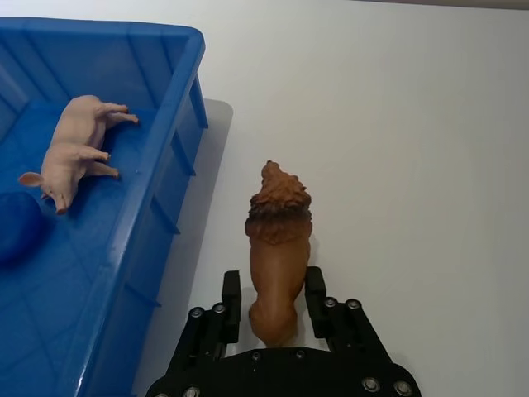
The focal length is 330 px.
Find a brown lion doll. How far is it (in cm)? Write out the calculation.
Pixel: (278, 249)
Opposite edges: (250, 253), (310, 253)
Span in the image = 310 − 250 = 60 px
Physical span ≈ 3.0 cm
Distance from the camera = focal length × physical span / span in the image = 330 × 3.0 / 60 = 16.5 cm
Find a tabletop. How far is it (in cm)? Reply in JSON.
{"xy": [397, 124], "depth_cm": 26.2}
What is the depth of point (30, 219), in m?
0.200
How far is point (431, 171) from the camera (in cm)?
23.8
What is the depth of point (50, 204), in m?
0.223
